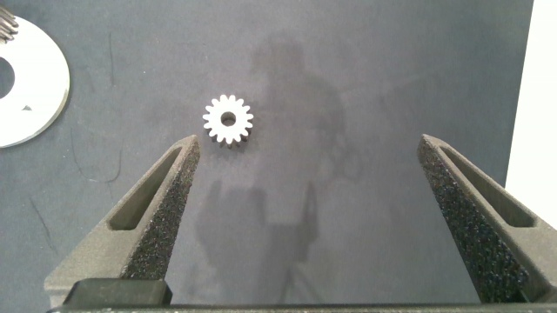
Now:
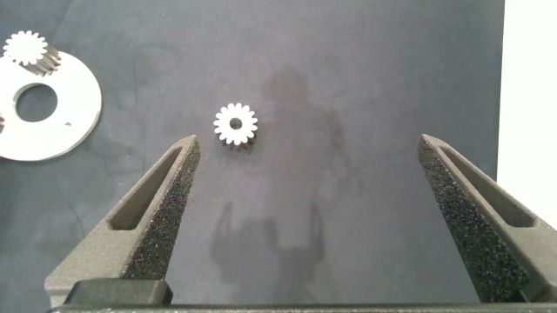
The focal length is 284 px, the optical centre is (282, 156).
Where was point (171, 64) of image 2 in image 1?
[154, 41]
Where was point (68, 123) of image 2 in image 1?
[27, 108]
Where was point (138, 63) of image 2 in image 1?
[116, 37]
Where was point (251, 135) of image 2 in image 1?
[246, 133]
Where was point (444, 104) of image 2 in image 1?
[458, 107]
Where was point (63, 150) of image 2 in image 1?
[23, 139]
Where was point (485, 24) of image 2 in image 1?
[510, 18]
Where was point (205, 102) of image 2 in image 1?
[194, 89]
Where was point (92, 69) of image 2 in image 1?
[58, 41]
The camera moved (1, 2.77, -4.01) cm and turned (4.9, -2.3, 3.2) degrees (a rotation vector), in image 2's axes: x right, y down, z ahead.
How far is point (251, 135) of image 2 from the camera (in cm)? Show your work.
Same point in image 1: (246, 133)
Lens distortion: small
With the camera's turn undone = (246, 133) rotated by (-4.9, 2.3, -3.2) degrees = (257, 159)
Parallax in y = 159 - 135 = 24 px
Pixels from centre = 159 - 156 = 3 px
Depth = (focal length × move down - pixels from centre × move ahead) / parallax = (284 × 2.77 - 3 × (-4.01)) / 24 = (786.68 - (-12.03)) / 24 = 798.71 / 24 = 33.3 cm
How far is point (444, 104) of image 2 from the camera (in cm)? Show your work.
Same point in image 1: (458, 107)
Lens distortion: small
With the camera's turn undone = (458, 107) rotated by (-4.9, 2.3, -3.2) degrees = (469, 121)
Parallax in x = 469 - 444 = 25 px
Pixels from centre = 469 - 282 = 187 px
Depth = (focal length × move right - pixels from centre × move ahead) / parallax = (284 × 1 - 187 × (-4.01)) / 25 = (284 - (-749.87)) / 25 = 1033.87 / 25 = 41.4 cm
